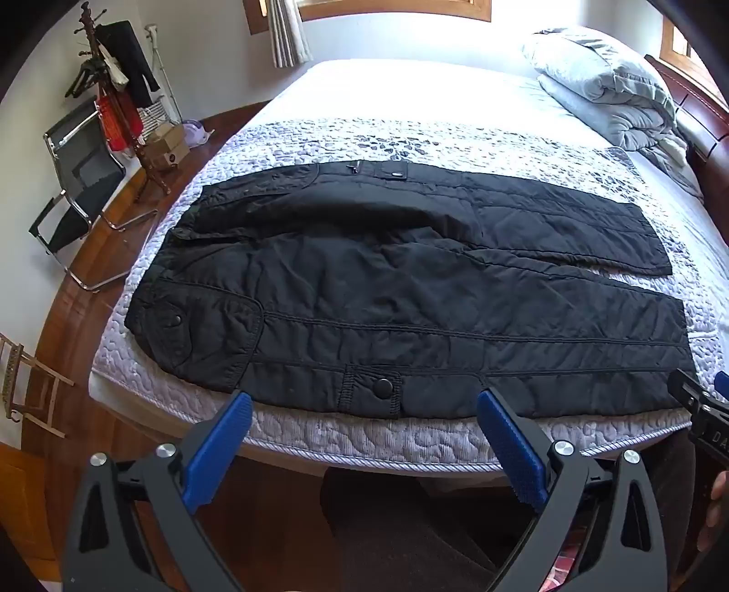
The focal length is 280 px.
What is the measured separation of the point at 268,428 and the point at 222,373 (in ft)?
0.261

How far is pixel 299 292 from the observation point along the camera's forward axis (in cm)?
32.2

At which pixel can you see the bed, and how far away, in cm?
[364, 437], 25.9 cm

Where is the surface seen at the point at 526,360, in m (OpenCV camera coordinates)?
(0.181, 0.057, 0.272)

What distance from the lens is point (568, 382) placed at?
0.827 ft

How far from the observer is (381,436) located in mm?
256

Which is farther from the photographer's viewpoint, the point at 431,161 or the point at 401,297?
the point at 431,161

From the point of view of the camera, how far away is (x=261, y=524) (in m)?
0.647

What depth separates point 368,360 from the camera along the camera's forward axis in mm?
281

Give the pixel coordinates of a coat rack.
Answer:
[114,91]

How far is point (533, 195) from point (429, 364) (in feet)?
1.208

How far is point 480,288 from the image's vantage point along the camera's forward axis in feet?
1.028

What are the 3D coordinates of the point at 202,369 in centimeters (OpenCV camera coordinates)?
(-18.6, 6.9, 28.4)

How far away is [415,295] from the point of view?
0.307m

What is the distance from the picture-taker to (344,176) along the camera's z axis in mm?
419

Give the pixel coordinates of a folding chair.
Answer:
(77, 200)

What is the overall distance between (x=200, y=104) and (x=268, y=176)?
226.3cm

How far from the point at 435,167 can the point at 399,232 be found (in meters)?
0.212

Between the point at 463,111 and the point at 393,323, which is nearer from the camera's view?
the point at 393,323

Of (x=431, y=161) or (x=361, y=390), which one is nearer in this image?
(x=361, y=390)
